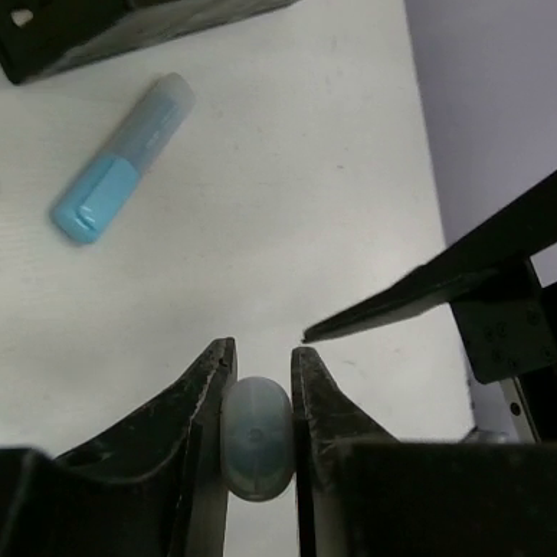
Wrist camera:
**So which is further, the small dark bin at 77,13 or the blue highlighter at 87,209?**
The blue highlighter, I'd say.

